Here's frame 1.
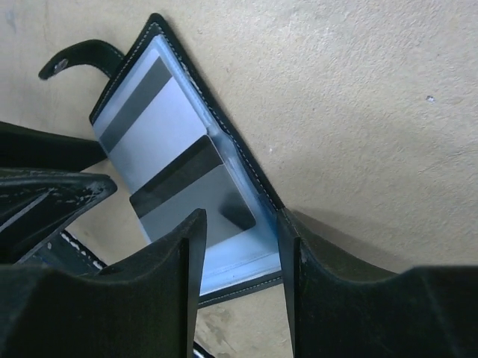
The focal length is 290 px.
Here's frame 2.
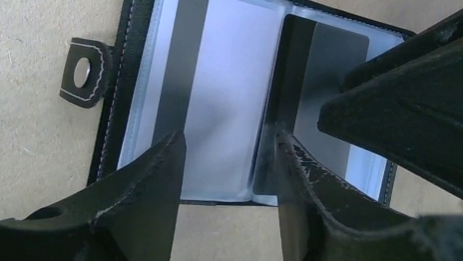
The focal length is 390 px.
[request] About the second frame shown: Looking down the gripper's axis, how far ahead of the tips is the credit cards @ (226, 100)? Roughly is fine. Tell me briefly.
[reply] Something like 0.03 m.
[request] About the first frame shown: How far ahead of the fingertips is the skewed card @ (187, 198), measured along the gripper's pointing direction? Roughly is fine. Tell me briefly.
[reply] 0.02 m or so.
